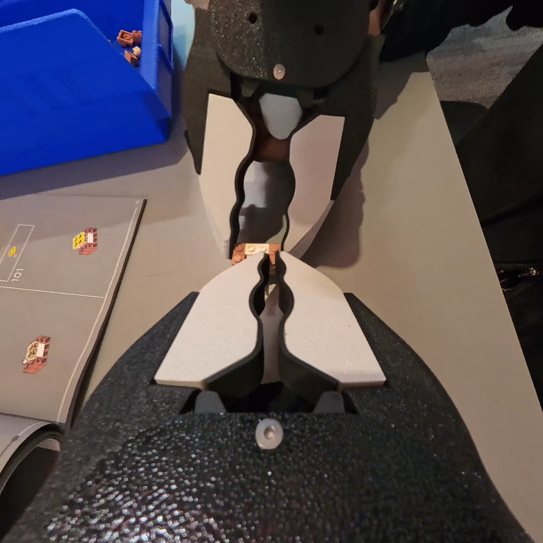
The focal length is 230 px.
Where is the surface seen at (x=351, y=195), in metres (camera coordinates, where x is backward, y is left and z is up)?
(-0.194, -0.066, 0.063)

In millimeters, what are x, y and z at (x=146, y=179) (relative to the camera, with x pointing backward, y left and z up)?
(-226, 120, 88)

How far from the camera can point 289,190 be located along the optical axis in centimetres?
20.3

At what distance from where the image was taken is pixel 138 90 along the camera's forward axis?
185mm

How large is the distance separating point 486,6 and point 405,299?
0.895 ft

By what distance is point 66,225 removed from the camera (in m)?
0.22

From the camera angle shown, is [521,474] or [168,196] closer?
[521,474]

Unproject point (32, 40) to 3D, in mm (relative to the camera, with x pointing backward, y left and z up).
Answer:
(-146, 146, 142)

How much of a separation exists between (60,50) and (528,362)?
1.232 feet

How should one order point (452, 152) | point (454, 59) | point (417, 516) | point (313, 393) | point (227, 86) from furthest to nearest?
point (454, 59)
point (452, 152)
point (227, 86)
point (313, 393)
point (417, 516)

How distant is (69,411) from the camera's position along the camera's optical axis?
15.7 centimetres

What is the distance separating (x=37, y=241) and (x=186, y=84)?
205 millimetres

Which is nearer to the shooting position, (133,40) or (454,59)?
(133,40)

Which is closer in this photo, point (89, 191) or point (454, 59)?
point (89, 191)

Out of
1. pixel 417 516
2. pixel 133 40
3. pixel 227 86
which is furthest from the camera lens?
pixel 133 40

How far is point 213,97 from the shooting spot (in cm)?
12.3

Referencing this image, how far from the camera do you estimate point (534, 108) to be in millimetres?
174

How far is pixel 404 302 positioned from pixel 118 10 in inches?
17.30

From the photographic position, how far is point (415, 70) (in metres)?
0.23

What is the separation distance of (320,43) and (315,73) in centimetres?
1.1

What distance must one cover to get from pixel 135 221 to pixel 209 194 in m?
0.11

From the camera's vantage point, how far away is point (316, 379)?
6.5cm

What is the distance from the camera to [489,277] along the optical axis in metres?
0.16
